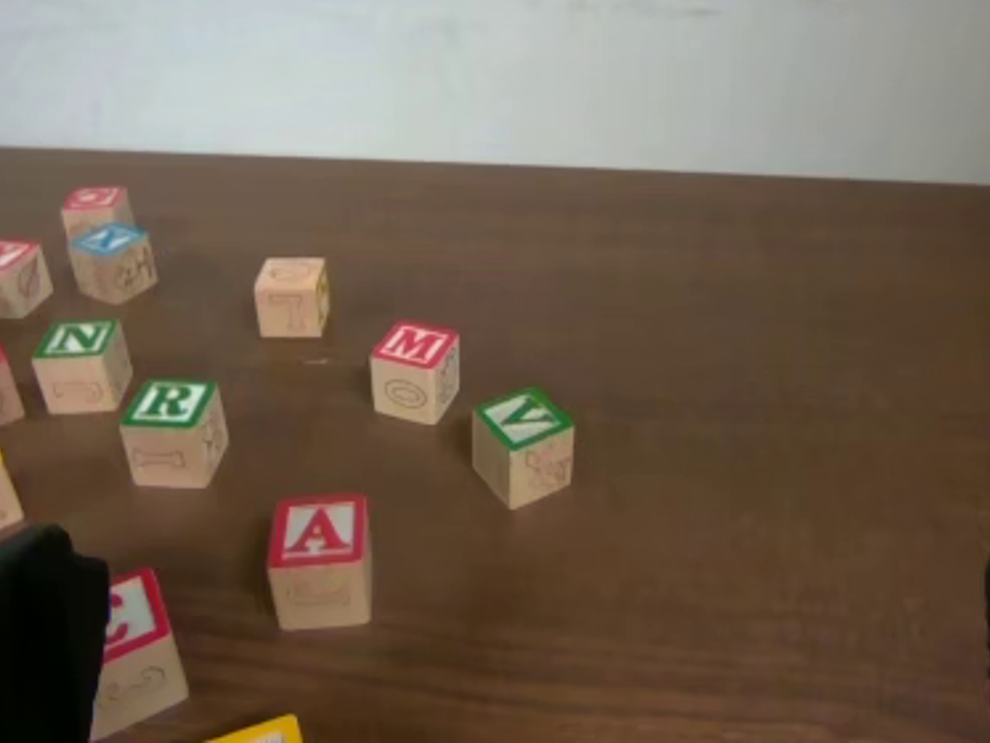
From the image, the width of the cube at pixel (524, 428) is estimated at 38 mm.
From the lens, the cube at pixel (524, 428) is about 329 mm away.
